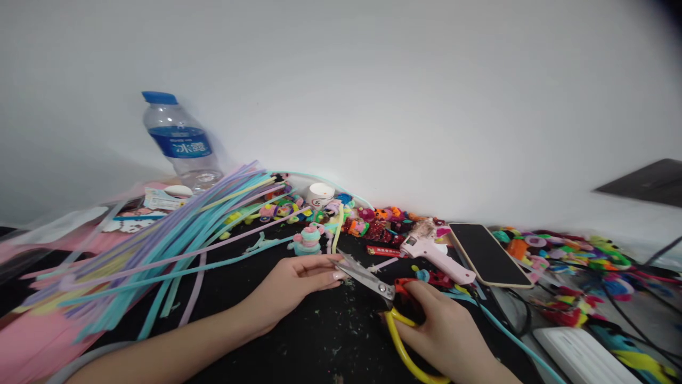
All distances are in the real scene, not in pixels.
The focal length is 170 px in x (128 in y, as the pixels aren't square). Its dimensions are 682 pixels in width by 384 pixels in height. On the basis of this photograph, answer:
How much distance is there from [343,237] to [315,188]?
0.453 ft

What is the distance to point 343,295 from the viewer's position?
240 millimetres

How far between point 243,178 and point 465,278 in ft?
1.407

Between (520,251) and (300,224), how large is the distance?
1.493ft

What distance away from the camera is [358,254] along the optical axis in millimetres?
305

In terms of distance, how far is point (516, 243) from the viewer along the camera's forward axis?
0.362 m

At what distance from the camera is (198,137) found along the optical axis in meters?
0.263

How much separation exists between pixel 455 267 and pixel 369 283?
0.150 meters

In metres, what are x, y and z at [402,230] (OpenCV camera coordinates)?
(0.125, 0.103, 0.342)

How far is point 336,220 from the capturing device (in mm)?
316

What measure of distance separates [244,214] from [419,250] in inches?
12.40

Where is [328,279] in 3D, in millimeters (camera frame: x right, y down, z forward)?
(-15, 144, 210)

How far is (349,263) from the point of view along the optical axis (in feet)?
0.733

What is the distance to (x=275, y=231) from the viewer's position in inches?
12.39

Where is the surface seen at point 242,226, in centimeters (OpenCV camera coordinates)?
(-17.8, 8.1, 30.3)

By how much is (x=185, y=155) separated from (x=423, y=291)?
1.416ft

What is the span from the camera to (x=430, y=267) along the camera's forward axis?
304 millimetres

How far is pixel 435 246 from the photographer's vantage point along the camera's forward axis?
0.290m
